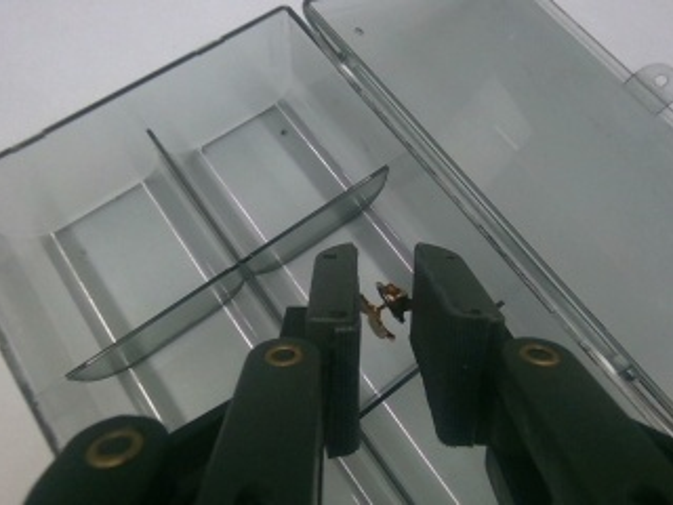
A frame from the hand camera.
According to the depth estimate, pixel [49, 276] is 16.7 centimeters from the camera.
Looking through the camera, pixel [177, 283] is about 16.8 centimeters away.
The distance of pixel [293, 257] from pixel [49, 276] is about 9.0 centimeters.
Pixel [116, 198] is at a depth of 17.6 centimeters.
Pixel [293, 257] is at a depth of 16.8 centimeters.
